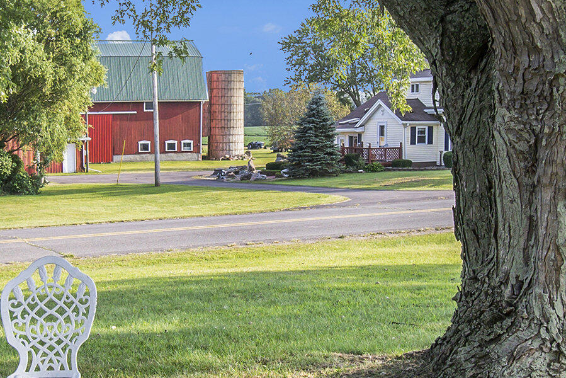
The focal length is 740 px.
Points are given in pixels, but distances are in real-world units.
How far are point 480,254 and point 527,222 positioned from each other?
0.53 meters

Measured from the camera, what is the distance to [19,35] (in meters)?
8.44

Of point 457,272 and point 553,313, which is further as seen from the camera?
point 457,272

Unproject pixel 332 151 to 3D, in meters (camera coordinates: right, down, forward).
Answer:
(2.66, -2.10, 41.59)

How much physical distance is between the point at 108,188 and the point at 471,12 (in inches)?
1144

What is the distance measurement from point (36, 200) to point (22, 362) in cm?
2399

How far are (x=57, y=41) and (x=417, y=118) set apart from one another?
2637cm

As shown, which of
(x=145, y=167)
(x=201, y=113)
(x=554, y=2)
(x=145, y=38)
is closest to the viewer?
(x=554, y=2)

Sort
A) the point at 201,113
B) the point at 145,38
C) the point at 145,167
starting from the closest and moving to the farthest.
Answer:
the point at 145,38 → the point at 145,167 → the point at 201,113

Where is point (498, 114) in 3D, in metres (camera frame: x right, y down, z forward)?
(1.22, -0.43, 4.32)

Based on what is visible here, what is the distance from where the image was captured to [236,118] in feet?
190

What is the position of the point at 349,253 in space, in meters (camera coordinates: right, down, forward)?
(1.29, 1.28, 14.98)

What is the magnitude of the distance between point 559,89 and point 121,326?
5.31 metres

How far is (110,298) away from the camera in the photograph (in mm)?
9702

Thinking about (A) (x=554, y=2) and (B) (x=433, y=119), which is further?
(B) (x=433, y=119)

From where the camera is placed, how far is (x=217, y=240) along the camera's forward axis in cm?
1722

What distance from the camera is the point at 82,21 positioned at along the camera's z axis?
3157 cm

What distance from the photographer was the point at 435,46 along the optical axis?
187 inches

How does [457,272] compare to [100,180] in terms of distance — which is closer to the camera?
[457,272]

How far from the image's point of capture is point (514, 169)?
442 cm

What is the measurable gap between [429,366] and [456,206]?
1.09 meters

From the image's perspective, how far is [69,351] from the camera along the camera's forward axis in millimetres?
4365

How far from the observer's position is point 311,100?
1617 inches
